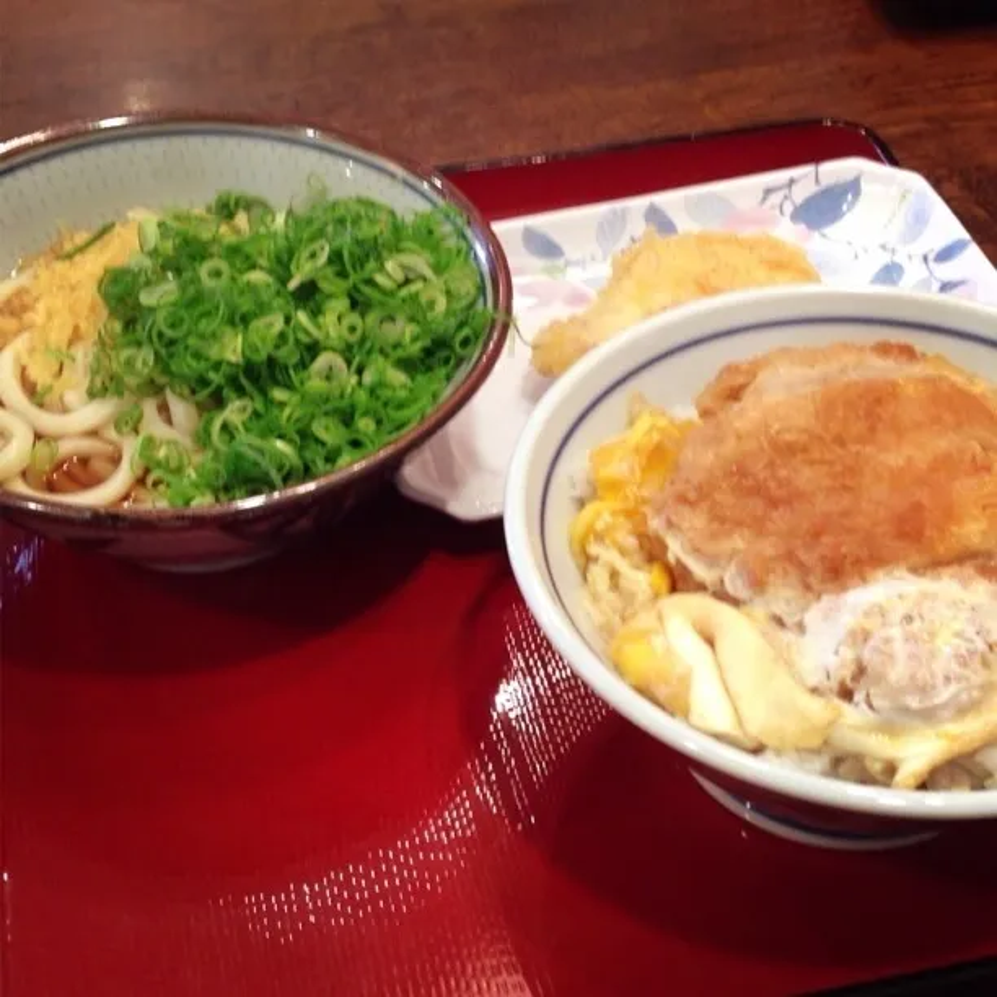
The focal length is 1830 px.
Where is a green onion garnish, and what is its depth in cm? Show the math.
Location: (287, 334)
Edges: (92, 396), (479, 276)
Span in pixels = √((479 − 92)² + (396 − 276)²) = 405 px
Physical span ≈ 12.4 cm
Depth = focal length × physical span ÷ span in pixels = 1830 × 12.4 ÷ 405 = 56.0 cm
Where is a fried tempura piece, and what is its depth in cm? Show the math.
Location: (667, 287)
Edges: (533, 342), (784, 241)
Span in pixels = √((784 − 533)² + (342 − 241)²) = 271 px
Physical span ≈ 9.1 cm
Depth = focal length × physical span ÷ span in pixels = 1830 × 9.1 ÷ 271 = 61.5 cm
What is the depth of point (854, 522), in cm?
46.6
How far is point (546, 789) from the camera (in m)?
0.510
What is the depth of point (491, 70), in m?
0.858
